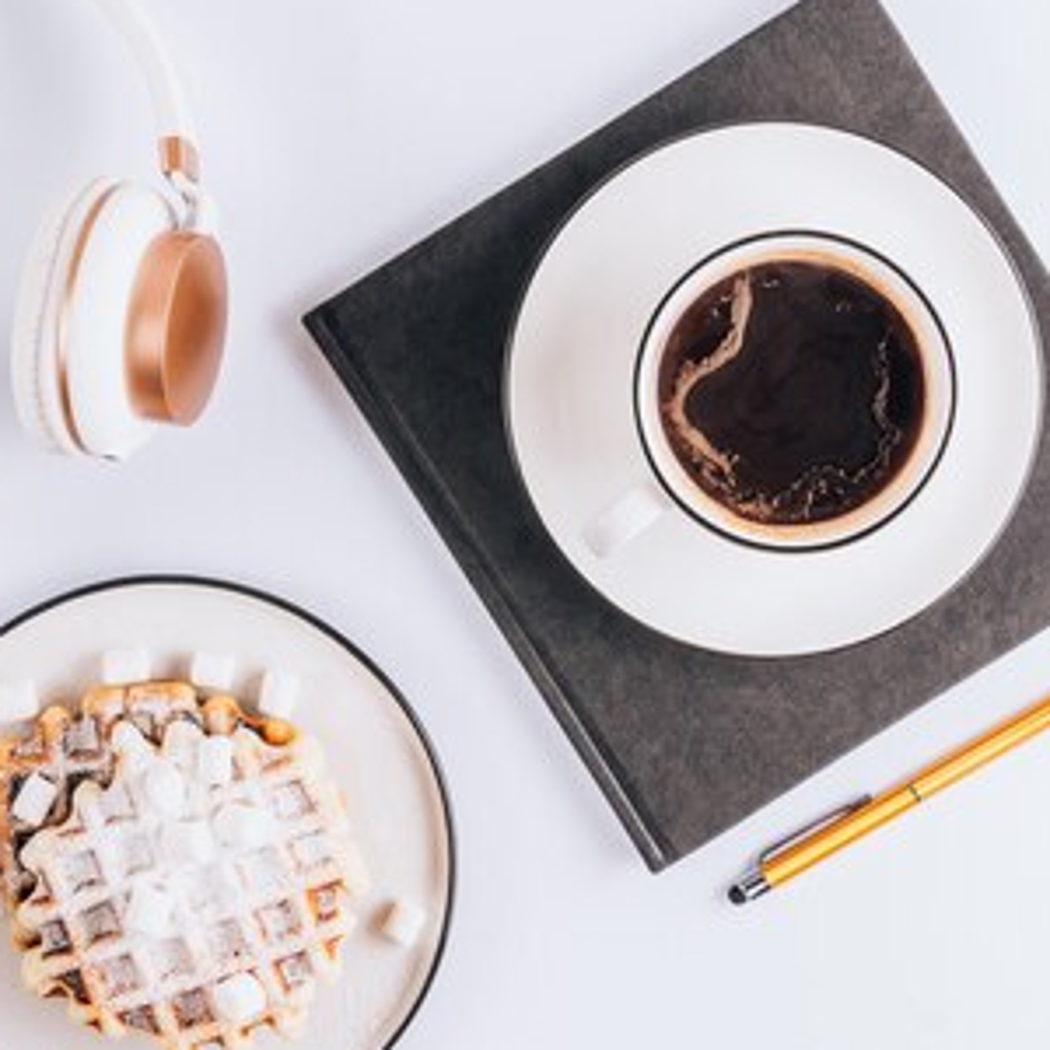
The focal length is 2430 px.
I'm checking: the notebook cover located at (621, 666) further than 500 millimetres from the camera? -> Yes.
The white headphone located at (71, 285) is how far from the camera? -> Roughly 670 millimetres.
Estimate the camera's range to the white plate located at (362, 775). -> Roughly 744 millimetres.
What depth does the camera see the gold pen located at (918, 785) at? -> Roughly 752 millimetres.
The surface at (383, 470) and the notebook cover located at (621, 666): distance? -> Roughly 95 millimetres.
